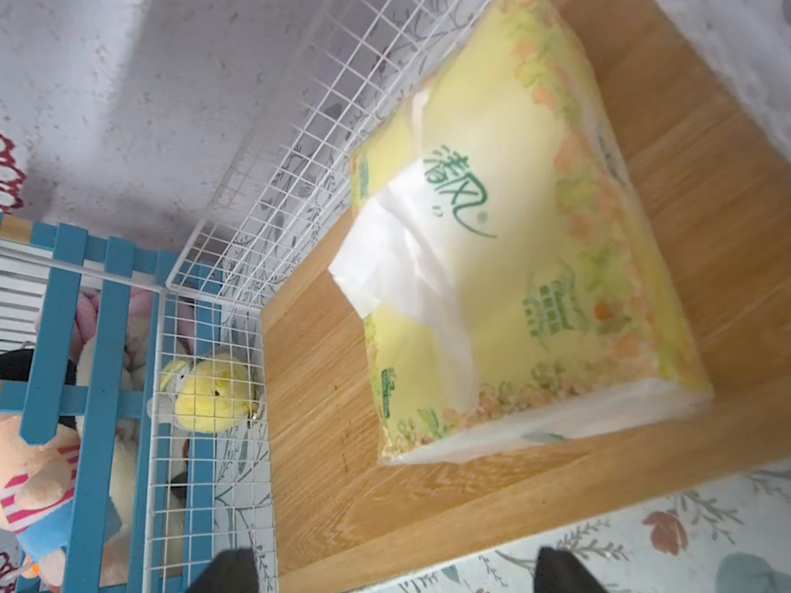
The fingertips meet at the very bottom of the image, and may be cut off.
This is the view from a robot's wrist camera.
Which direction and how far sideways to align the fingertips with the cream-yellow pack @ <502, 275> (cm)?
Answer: Roughly 2.8 cm to the right for the cream-yellow pack @ <502, 275>.
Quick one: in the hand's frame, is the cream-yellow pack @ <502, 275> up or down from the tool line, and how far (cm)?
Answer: The up/down move of the end effector in its own frame that lines it up with the cream-yellow pack @ <502, 275> is 4.2 cm up.
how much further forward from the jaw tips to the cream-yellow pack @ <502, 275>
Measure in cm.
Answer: Roughly 5.3 cm ahead of the tips.
